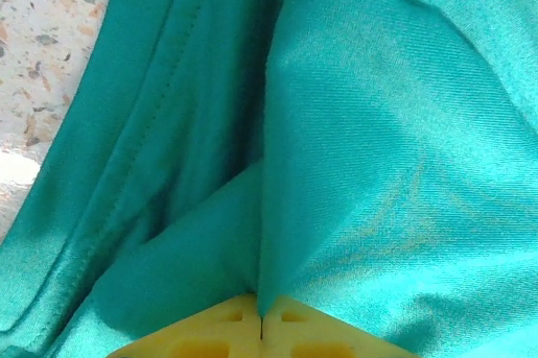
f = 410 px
[request] Find the depth of the cloth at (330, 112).
[reply] roughly 88 millimeters
[request] For the fingers to point straight at the cloth, how much horizontal and vertical travel is needed?
[reply] right 14 millimeters, up 44 millimeters
